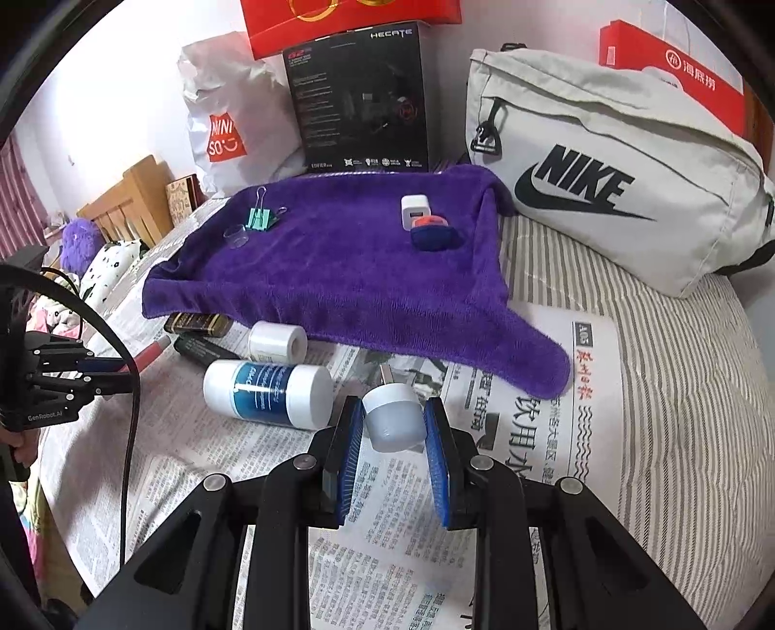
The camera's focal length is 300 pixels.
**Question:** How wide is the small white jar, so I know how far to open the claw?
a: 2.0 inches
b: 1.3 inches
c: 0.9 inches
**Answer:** c: 0.9 inches

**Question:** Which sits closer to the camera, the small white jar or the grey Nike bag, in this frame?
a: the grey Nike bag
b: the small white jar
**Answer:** b: the small white jar

